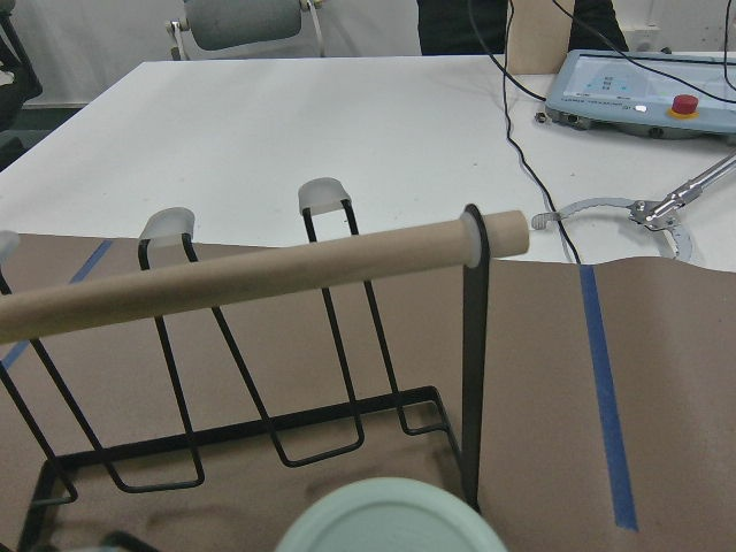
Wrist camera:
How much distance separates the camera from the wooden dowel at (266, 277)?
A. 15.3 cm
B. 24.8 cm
A
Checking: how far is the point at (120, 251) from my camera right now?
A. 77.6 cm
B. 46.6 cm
B
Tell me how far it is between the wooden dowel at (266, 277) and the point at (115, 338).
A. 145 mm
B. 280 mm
B
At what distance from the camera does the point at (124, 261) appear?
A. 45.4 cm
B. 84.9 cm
A
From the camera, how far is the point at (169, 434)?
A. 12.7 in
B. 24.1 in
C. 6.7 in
A
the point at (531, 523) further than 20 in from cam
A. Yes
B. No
B
